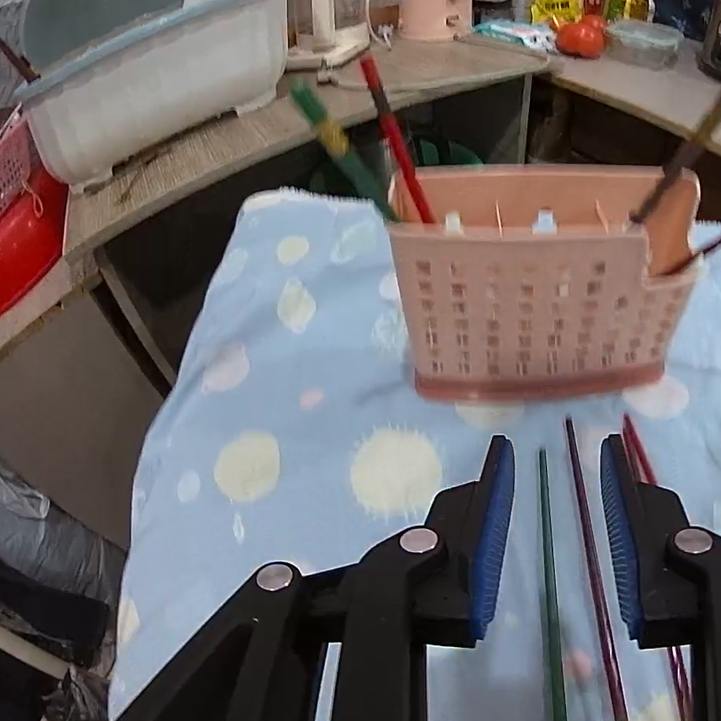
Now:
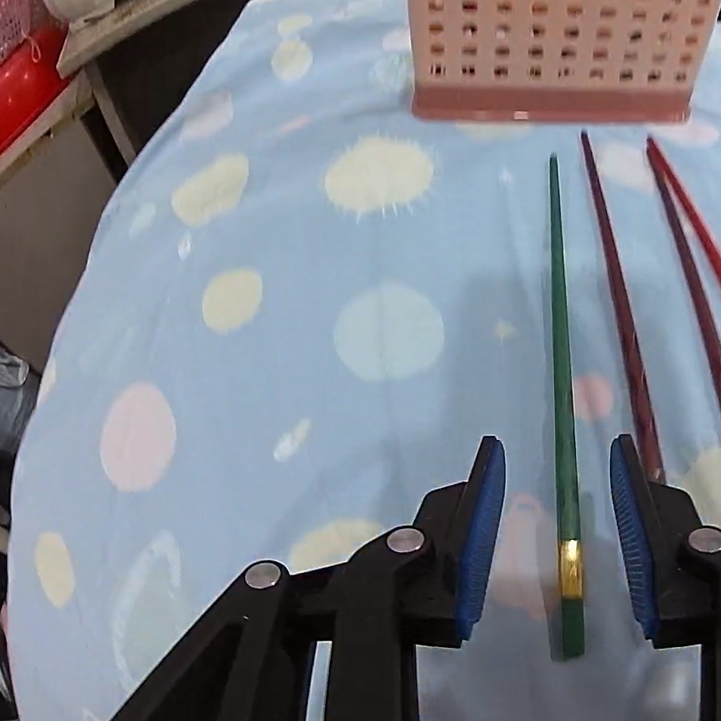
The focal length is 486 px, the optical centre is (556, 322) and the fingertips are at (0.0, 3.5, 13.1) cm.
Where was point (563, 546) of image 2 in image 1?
out of view
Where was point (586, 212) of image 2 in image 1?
[570, 505]
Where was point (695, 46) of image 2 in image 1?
[668, 328]
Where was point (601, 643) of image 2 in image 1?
out of view
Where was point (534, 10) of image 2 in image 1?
[519, 324]
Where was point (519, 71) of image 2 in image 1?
[508, 368]
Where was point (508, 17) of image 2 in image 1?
[497, 330]
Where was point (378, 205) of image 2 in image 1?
[400, 505]
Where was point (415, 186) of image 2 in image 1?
[427, 481]
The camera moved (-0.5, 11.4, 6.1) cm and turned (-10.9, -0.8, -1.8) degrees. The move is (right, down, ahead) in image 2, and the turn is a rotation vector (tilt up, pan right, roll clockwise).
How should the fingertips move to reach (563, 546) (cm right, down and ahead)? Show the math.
Same point in image 1: out of view, so can't triangulate
Depth by eye ≈ 15.0 cm
Right of the camera ≈ 0.2 cm
Down from the camera ≈ 7.5 cm
Offset = (right, down, depth) - fingertips = (0.2, 7.5, 15.0) - (0.0, 3.5, 13.1) = (0.2, 4.0, 1.9) cm
If I closed now, would that point be between the fingertips? no
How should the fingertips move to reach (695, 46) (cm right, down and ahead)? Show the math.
Same point in image 1: (668, 328)
Lens distortion: too large to triangulate
Depth by eye ≈ 25.4 cm
Right of the camera ≈ 8.5 cm
Down from the camera ≈ -16.9 cm
Offset = (right, down, depth) - fingertips = (8.5, -16.9, 25.4) - (0.0, 3.5, 13.1) = (8.5, -20.4, 12.3) cm
If I closed now, would that point be between the fingertips? no
